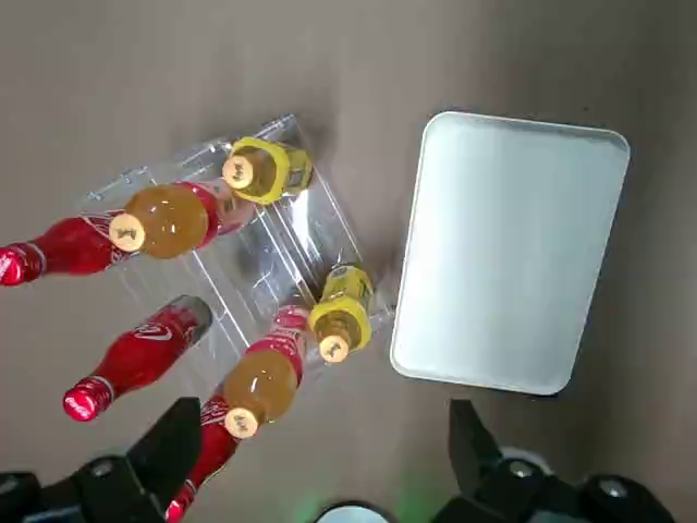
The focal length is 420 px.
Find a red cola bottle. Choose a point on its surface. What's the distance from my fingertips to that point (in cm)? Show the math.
Where the fingertips would meet: at (328, 404), depth ≈ 15.6 cm
Red cola bottle: at (142, 354), depth ≈ 36.4 cm
Forward = object depth − fingertip depth = 36.4 − 15.6 = 20.8 cm
Right of the fingertips ≈ -17.2 cm
Down from the fingertips ≈ 2.5 cm
Distance = √(forward² + right² + down²) = √(20.8² + (-17.2)² + 2.5²) = 27.1 cm
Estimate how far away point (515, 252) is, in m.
0.584
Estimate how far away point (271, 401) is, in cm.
37.6
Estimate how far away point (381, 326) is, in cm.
62.9
